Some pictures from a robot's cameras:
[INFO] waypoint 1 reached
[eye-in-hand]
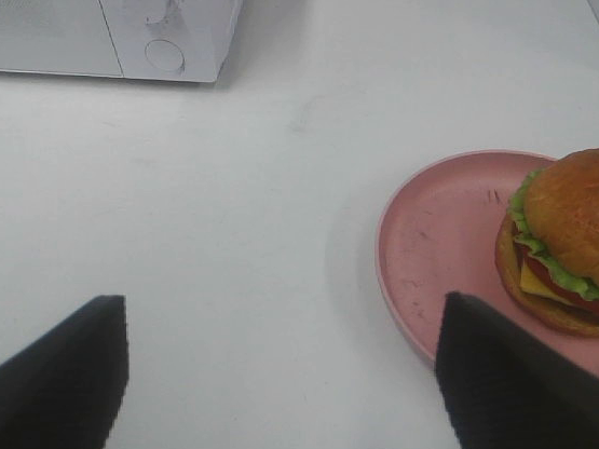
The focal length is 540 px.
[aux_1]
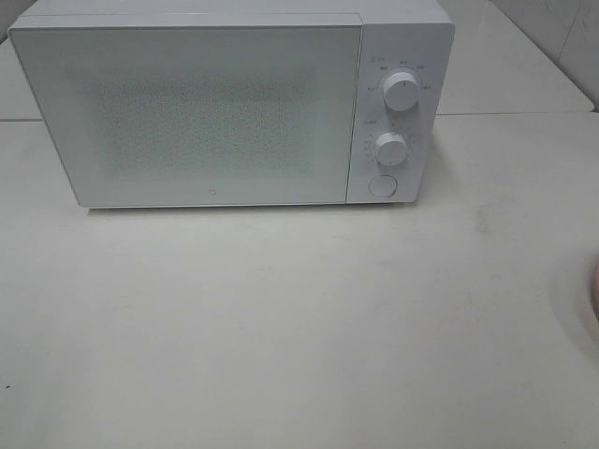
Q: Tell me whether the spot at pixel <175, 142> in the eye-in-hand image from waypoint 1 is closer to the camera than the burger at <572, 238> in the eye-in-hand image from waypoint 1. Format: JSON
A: {"answer": false}
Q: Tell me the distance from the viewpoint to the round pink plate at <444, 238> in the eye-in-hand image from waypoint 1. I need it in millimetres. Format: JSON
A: {"answer_mm": 424}
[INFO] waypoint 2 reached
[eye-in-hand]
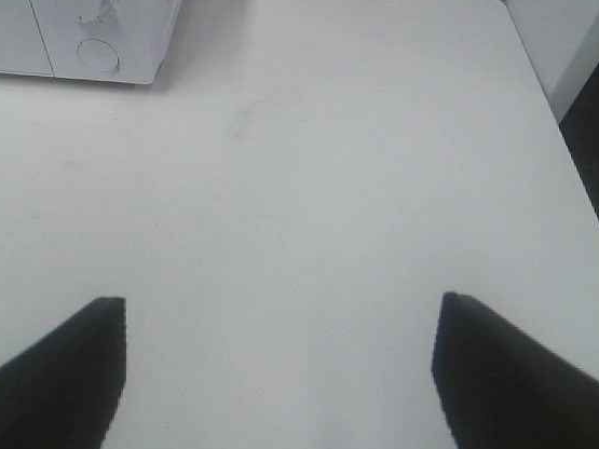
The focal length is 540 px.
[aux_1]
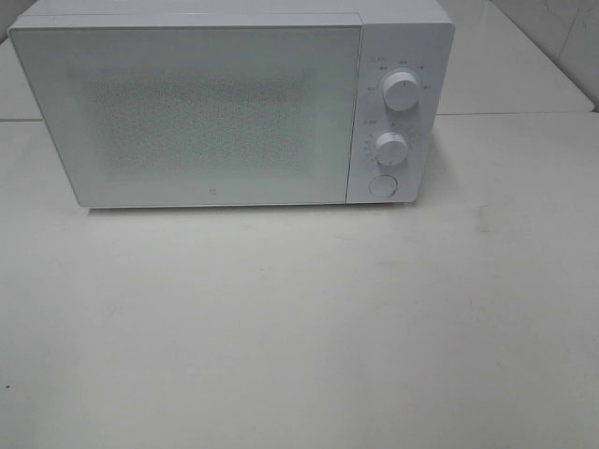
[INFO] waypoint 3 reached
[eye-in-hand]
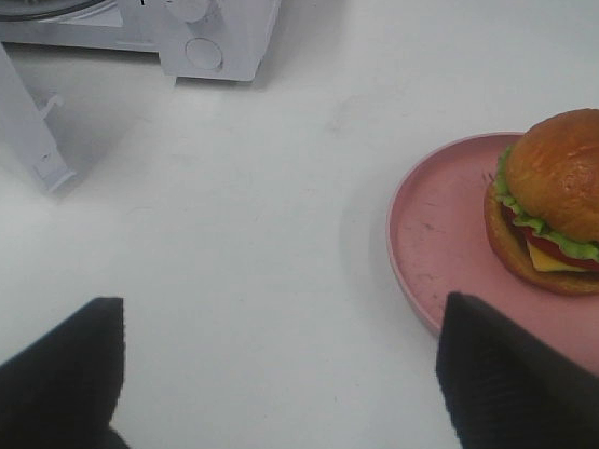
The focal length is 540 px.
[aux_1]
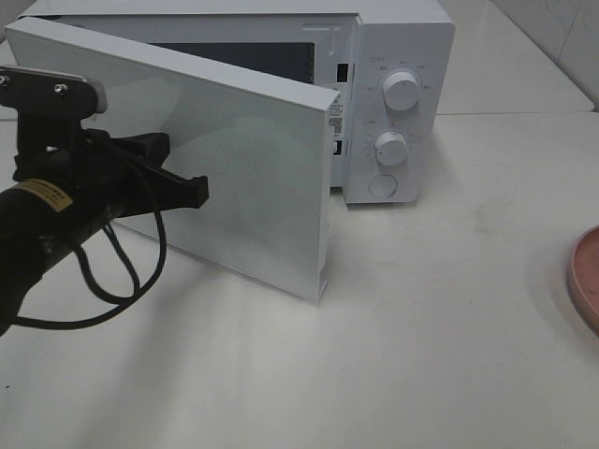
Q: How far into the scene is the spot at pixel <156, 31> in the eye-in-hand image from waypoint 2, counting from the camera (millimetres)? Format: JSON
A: {"answer_mm": 487}
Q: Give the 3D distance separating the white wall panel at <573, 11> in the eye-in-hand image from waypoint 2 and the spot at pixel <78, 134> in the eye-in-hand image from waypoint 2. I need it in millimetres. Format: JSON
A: {"answer_mm": 491}
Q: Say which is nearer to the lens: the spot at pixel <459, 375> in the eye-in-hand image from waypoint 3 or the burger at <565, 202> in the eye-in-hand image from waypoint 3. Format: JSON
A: {"answer": "spot at pixel <459, 375> in the eye-in-hand image from waypoint 3"}
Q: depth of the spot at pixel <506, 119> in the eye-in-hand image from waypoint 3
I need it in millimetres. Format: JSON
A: {"answer_mm": 502}
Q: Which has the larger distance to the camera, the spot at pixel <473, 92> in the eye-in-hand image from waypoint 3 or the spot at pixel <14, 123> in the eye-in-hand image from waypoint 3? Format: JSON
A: {"answer": "spot at pixel <473, 92> in the eye-in-hand image from waypoint 3"}
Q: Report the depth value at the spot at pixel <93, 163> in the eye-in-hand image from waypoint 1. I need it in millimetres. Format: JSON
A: {"answer_mm": 474}
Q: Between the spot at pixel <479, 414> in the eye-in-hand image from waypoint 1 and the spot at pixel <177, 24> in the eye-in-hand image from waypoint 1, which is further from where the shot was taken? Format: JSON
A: {"answer": "spot at pixel <177, 24> in the eye-in-hand image from waypoint 1"}
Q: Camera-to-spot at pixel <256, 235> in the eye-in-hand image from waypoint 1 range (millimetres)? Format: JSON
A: {"answer_mm": 430}
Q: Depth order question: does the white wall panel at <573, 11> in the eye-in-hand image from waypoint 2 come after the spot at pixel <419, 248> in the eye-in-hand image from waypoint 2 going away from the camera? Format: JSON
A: {"answer": true}
